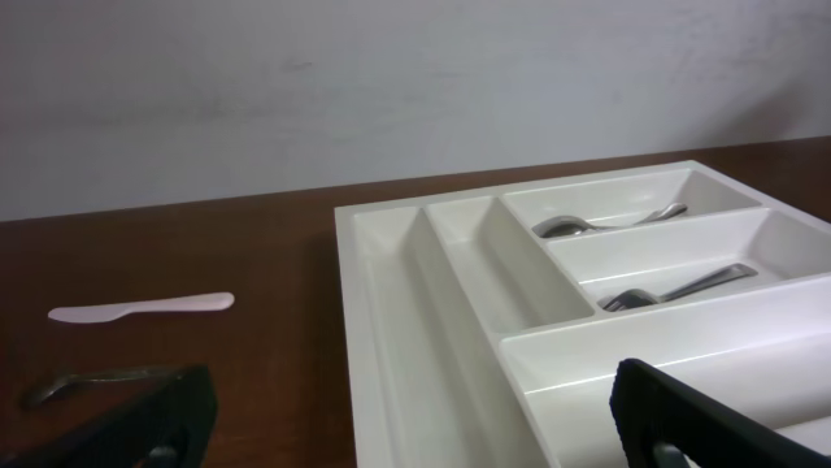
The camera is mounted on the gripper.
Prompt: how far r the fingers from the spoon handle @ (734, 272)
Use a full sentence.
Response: The spoon handle @ (734, 272) is located 42.4 cm from the end effector's fingertips.

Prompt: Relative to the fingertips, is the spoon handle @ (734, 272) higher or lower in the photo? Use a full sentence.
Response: In the photo, the spoon handle @ (734, 272) appears higher than the fingertips.

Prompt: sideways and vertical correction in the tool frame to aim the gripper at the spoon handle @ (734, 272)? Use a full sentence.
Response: To center the spoon handle @ (734, 272) on the tool axis, the gripper moves 30.0 cm to the right and 13.3 cm down.

